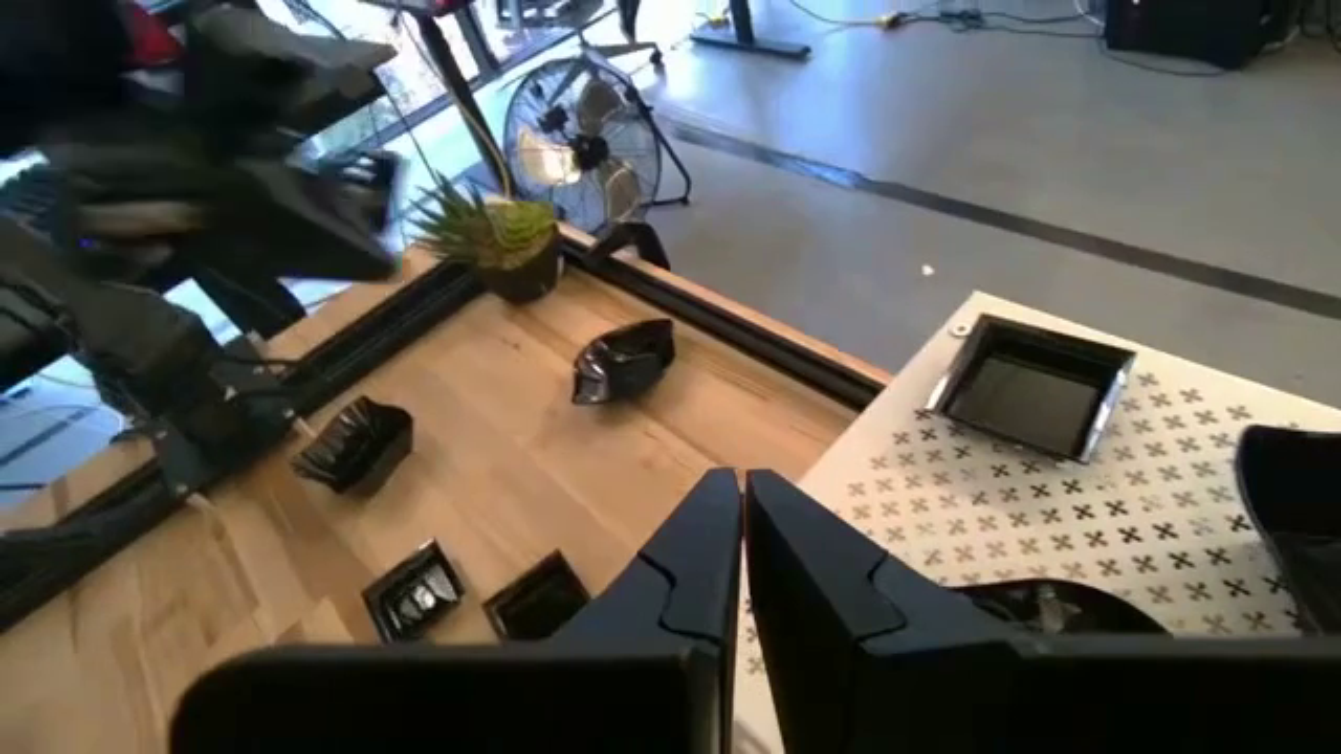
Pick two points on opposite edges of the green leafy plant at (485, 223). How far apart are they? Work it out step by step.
Physical span ≈ 6.7 cm
Edges: (475, 264), (491, 201)
Span in pixels = √((491 - 475)² + (264 - 201)²) = 65 px
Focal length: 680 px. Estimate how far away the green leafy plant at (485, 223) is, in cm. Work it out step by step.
Depth = focal length × physical span / span in pixels = 680 × 6.7 / 65 = 70.1 cm
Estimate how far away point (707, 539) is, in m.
0.078
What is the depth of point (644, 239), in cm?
70.3
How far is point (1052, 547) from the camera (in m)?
0.238
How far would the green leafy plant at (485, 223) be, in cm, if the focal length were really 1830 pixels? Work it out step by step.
Depth = focal length × physical span / span in pixels = 1830 × 6.7 / 65 = 188.6 cm
